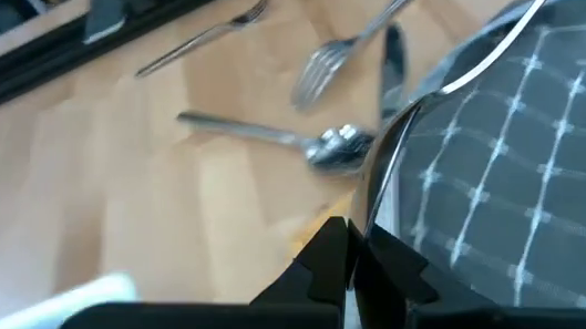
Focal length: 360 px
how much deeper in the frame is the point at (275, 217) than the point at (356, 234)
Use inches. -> About 6.8 in
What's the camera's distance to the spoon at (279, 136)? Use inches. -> About 11.8 in
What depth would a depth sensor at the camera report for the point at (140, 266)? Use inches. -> About 10.9 in
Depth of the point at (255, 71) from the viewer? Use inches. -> About 13.9 in
